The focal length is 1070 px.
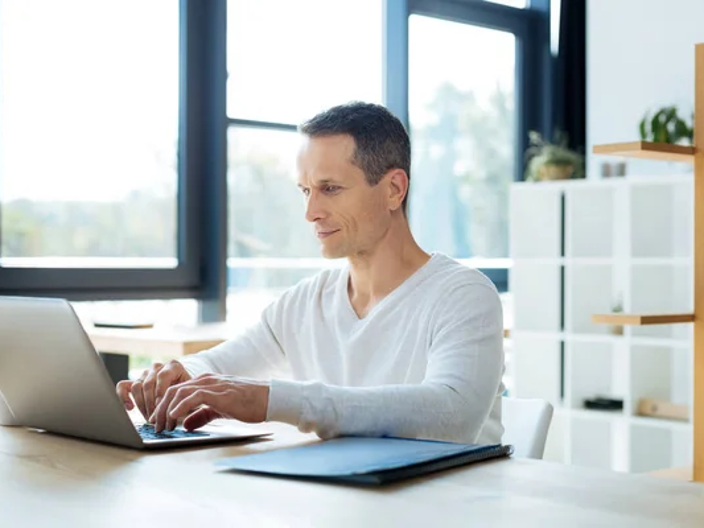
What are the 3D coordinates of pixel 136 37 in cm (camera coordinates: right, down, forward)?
(-83, -87, 413)

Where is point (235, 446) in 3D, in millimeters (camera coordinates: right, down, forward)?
(-158, 249, 1466)

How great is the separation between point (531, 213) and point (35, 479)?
12.4 ft

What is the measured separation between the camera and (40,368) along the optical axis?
5.03 feet

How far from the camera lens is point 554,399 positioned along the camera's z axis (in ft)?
15.6

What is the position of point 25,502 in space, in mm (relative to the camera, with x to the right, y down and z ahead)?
(-340, 248, 1121)

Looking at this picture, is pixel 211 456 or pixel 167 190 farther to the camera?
pixel 167 190

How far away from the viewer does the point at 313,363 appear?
1992 mm

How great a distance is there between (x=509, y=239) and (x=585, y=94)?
32.5 inches

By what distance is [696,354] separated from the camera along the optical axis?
9.15 feet

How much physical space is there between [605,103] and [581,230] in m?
0.77

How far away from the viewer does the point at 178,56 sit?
430 centimetres

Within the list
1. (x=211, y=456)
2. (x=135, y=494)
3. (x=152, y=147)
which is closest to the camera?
(x=135, y=494)

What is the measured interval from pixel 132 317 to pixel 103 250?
0.28 meters

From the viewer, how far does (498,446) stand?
136 centimetres

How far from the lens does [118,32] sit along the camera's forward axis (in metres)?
4.05

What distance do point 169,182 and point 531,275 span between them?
166 cm

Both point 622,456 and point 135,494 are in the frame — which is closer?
point 135,494

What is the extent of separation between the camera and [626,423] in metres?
4.42

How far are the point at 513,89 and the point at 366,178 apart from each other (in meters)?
3.63

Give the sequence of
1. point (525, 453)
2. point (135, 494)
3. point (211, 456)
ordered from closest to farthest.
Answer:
point (135, 494), point (211, 456), point (525, 453)

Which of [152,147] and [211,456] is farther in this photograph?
[152,147]

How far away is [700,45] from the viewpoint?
2.70 meters
